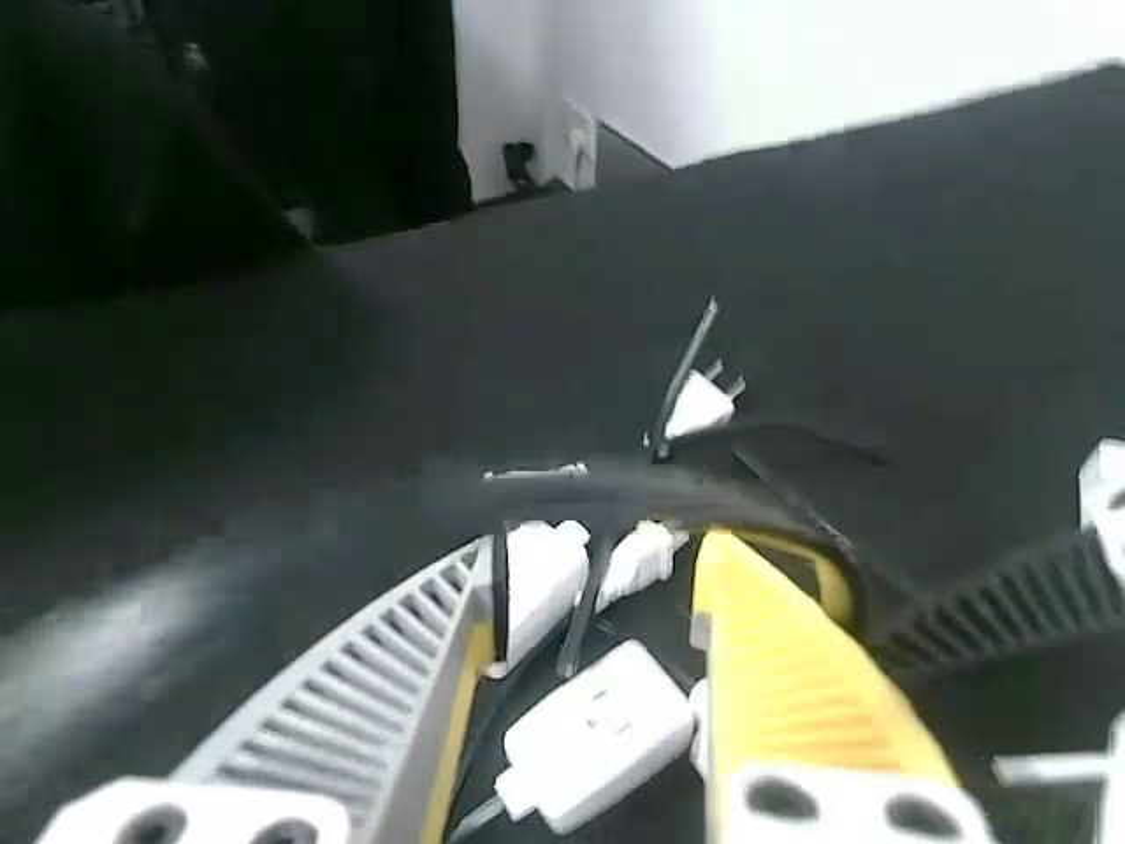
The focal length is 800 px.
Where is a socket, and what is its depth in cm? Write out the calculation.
Location: (595, 730)
Edge pixels: (503, 806), (673, 682)
Span in the image = √((673 - 503)² + (806 - 682)²) = 210 px
True span ≈ 5.8 cm
Distance = focal length · true span / span in the image = 800 · 5.8 / 210 = 22.1 cm
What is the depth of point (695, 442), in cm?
33.0
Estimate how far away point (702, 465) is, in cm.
32.1
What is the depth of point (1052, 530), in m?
0.290
